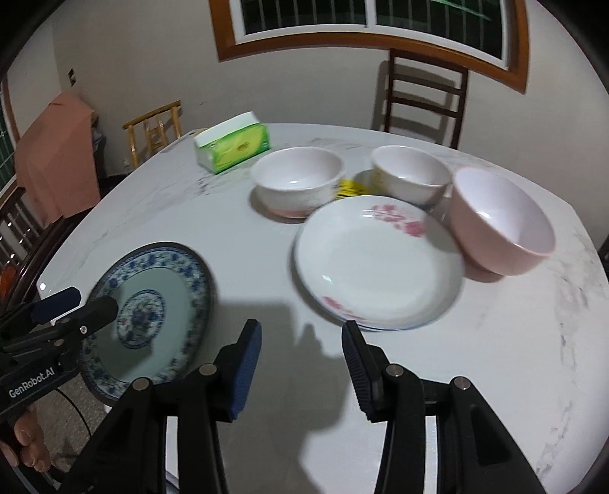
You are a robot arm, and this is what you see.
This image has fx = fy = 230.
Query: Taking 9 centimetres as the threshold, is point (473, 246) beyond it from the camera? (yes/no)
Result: yes
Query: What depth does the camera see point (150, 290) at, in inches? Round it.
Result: approximately 9 inches
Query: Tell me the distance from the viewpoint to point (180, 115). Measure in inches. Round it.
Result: approximately 45 inches
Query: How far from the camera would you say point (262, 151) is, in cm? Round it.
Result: approximately 44 centimetres
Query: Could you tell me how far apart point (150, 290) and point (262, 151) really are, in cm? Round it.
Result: approximately 35 centimetres
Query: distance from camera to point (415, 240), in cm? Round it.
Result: approximately 25 centimetres
